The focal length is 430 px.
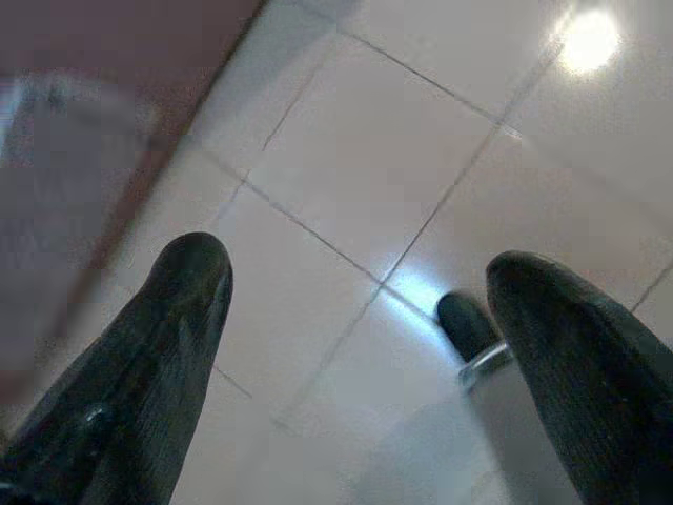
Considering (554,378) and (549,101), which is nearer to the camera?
(554,378)

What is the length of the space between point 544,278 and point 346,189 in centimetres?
58.5

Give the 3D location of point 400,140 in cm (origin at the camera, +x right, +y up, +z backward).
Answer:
(8.9, 16.5, -63.7)

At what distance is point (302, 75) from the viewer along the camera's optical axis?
676 millimetres

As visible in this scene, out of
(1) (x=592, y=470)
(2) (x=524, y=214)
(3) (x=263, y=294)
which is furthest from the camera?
(3) (x=263, y=294)

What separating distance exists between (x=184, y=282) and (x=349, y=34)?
2.192ft

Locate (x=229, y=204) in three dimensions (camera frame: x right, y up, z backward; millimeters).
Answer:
(-183, 77, -709)

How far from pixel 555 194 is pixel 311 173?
0.355 m

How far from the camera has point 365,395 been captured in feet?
2.148

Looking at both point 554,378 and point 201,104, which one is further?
point 201,104

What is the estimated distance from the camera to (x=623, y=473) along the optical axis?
6.1 centimetres

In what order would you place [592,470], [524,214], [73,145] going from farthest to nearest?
[524,214] > [73,145] > [592,470]

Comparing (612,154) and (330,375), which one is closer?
(612,154)

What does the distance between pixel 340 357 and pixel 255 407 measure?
6.82 inches

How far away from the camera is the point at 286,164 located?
687 mm

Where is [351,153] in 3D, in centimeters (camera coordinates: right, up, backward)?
(1.8, 15.1, -65.7)

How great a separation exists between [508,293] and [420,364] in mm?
566

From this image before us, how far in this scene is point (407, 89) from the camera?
2.073ft

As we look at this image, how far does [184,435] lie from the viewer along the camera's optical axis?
0.078 metres

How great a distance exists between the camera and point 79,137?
0.506 meters

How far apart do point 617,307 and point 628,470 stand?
26mm

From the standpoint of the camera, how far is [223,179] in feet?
2.336

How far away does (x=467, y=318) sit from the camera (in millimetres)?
600
